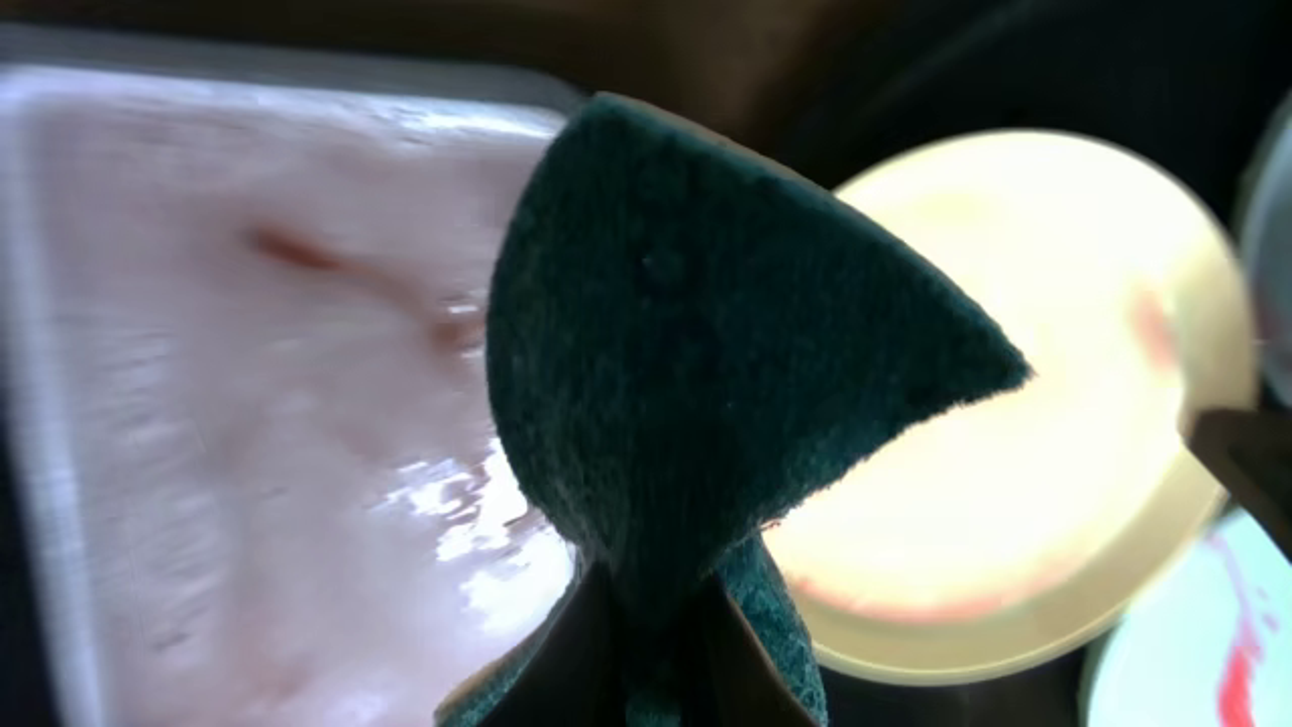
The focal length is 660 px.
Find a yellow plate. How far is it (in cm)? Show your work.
Pixel: (972, 556)
Endpoints: (964, 682), (1079, 138)
Span in pixels = √((1079 − 964)² + (682 − 138)²) = 556 px
Physical span ≈ 18.4 cm
Distance from the camera = focal length × physical span / span in pixels = 660 × 18.4 / 556 = 21.8 cm
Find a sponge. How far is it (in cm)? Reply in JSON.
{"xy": [733, 336], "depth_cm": 8.1}
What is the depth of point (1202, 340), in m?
0.212
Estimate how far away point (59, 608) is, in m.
0.224
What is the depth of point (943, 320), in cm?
8.4
